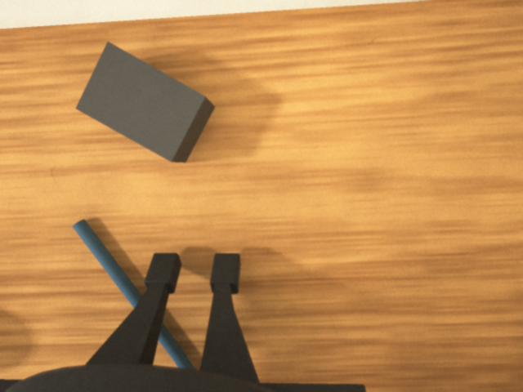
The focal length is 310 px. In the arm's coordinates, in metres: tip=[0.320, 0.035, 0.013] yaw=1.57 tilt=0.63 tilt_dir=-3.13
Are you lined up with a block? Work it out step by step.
Block: pixel (145, 104)
Where the gripper would land if lowered straight down: (200, 255)
Error right in the image: about -0.015 m
Error up in the image: about 0.063 m
Image right, in the arm's axes = (cos(yaw), sin(yaw)) = (cos(1.57), sin(1.57)) = (0.001, 1.000)
Image up, in the arm's axes = (-sin(yaw), cos(yaw)) = (-1.000, 0.001)
Move = error right * image right + error up * image up = -0.015 * (0.001, 1.000) + 0.063 * (-1.000, 0.001) = (-0.063, -0.015) m
Target = tip + move = (0.320, 0.035) + (-0.063, -0.015) = (0.257, 0.020) m
Distance to move = sqrt((-0.063)^2 + (-0.015)^2) = 0.065 m
Lined up (within 0.02 m)? 0.065 >= 0.02, so no
